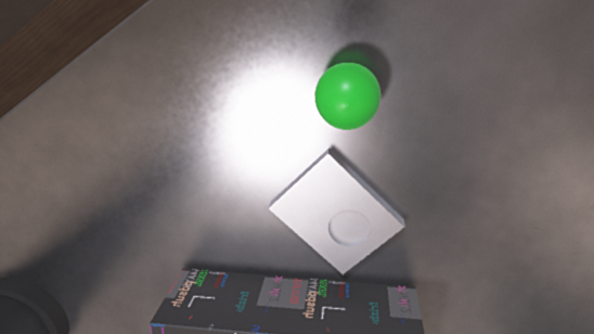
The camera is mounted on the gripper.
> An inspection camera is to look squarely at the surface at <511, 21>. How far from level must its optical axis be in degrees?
90
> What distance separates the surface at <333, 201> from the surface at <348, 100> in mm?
89
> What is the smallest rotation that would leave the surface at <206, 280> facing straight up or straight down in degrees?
90
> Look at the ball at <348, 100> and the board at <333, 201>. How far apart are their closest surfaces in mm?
24
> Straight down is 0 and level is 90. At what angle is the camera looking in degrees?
24
